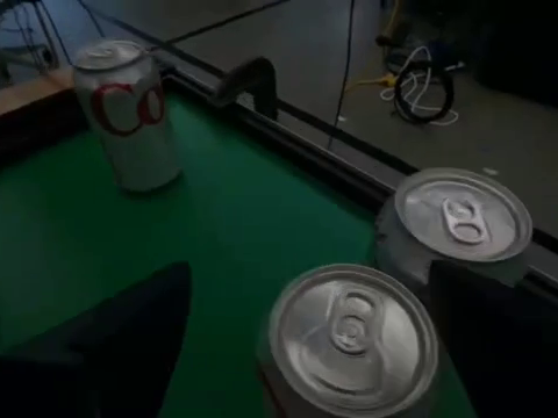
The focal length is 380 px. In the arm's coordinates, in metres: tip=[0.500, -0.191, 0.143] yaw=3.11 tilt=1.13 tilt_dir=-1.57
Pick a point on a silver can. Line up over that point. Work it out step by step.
Silver can: at (355, 340)
Going straight down, the gripper lands at: (303, 320)
Error right in the image ≈ 0.016 m
Error up in the image ≈ -0.008 m
Image right, in the arm's axes = (cos(yaw), sin(yaw)) = (cos(3.11), sin(3.11)) = (-1.000, 0.032)
Image up, in the arm's axes = (-sin(yaw), cos(yaw)) = (-0.032, -1.000)
Move = error right × image right + error up × image up = 0.016 × (-1.000, 0.032) + (-0.008) × (-0.032, -1.000) = (-0.016, 0.009) m
Target = tip + move = (0.500, -0.191) + (-0.016, 0.009) = (0.484, -0.182) m
Distance to move = √((-0.016)² + 0.009²) = 0.018 m
Lined up before moving (within 0.02 m)? 0.018 < 0.02, so yes
